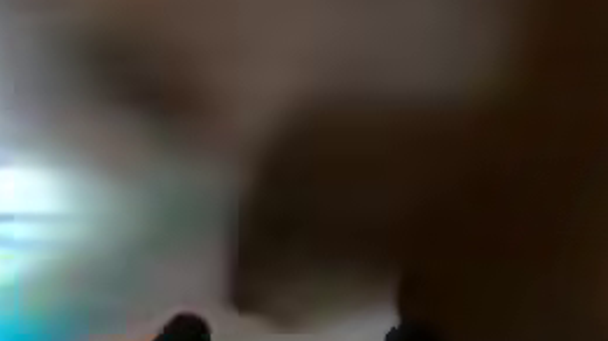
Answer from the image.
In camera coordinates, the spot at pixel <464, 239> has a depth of 9.5 cm.
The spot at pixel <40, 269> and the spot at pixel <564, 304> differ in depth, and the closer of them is the spot at pixel <564, 304>.
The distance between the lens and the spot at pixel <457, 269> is 9.7 cm.
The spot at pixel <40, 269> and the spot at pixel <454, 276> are 6.1 cm apart.
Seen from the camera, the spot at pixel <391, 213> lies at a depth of 9.7 cm.
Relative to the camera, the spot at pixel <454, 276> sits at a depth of 9.8 cm.
